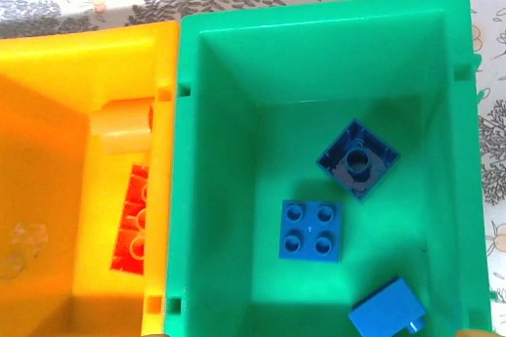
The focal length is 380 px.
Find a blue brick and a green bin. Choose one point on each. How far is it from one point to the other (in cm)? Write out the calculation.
Blue brick: pixel (391, 310), depth ≈ 17.6 cm
Green bin: pixel (274, 80), depth ≈ 20.1 cm
Gap across the image ≈ 12.8 cm
Depth gap = 20.1 - 17.6 = 2.5 cm
Straight-line distance = √(gap across the image² + depth gap²) = √(12.8² + 2.5²) = 13.0 cm
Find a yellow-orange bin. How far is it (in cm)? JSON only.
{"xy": [83, 102], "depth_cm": 23.0}
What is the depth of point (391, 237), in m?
0.21
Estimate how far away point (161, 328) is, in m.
0.15
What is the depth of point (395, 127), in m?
0.22
